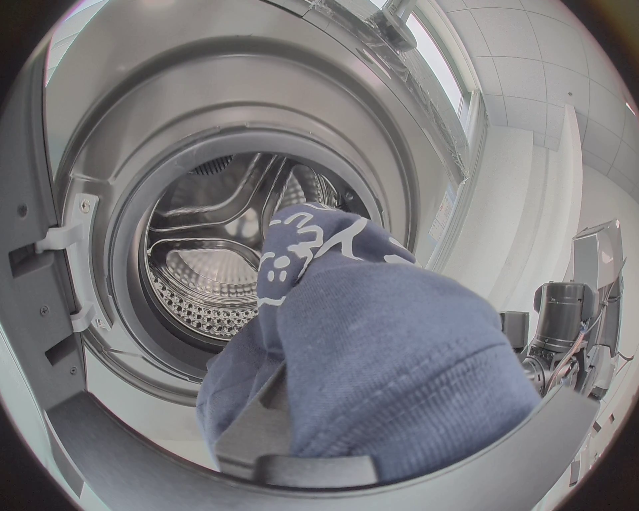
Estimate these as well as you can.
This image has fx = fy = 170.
[request] Assess if the point at (301, 106) is at a larger distance from the camera than the steel drum seen at (206, 265). True or false?
[reply] False.
[request] 4 inches: is the point at (417, 205) farther than that from the camera? True or false?
[reply] True.
[request] How far away from the viewer does the point at (355, 195) sit? Answer in inches.
[reply] 6.9 inches.
[request] In this picture, how far from the camera is the point at (238, 177)? Answer in inches.
[reply] 13.9 inches.
[request] If I drew a straight line from the steel drum seen at (206, 265) to the point at (368, 208), how long would it be? Answer in inches.
[reply] 16.2 inches.
[request] What depth does the camera see the point at (406, 234) at? Answer in inches.
[reply] 9.8 inches.
[request] which of the point at (368, 208) and the point at (250, 284) does the camera see from farther away
[reply] The point at (250, 284).
